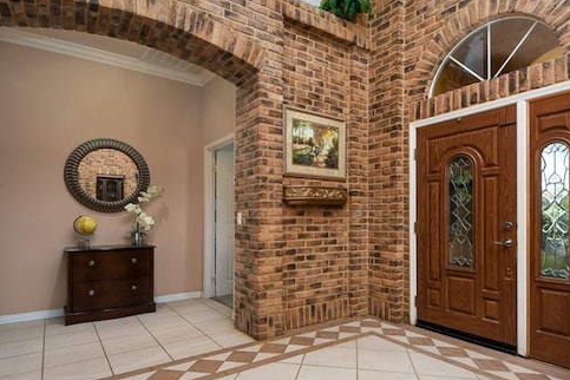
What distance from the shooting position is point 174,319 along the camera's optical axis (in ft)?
12.2

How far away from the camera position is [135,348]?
2.85 meters

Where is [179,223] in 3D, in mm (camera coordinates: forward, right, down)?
(4788, -1516, 494)

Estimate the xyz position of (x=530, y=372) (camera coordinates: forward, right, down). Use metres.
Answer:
(2.38, 1.78, 1.33)

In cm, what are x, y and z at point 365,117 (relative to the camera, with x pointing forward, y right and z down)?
(387, 91, -81)

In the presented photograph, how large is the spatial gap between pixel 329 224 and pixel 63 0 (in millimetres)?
2840

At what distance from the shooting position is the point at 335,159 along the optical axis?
3.59 m

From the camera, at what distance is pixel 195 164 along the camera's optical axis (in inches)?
195

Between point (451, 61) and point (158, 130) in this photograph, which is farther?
point (158, 130)

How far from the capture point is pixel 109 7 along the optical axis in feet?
7.95

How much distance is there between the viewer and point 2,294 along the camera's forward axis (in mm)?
3620

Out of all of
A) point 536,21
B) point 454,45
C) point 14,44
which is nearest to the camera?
point 536,21

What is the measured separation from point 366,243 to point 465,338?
129 centimetres

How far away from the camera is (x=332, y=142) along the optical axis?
141 inches

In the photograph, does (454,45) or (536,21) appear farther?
(454,45)

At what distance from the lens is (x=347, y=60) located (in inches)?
149

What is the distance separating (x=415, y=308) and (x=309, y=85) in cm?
253

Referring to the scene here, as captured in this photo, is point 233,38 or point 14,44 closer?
point 233,38

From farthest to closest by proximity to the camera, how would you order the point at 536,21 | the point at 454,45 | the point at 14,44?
the point at 14,44, the point at 454,45, the point at 536,21

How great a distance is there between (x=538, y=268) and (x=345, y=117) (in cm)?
222

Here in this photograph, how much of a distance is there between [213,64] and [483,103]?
7.91 ft

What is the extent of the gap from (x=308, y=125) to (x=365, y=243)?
4.78ft

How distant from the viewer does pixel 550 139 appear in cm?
259
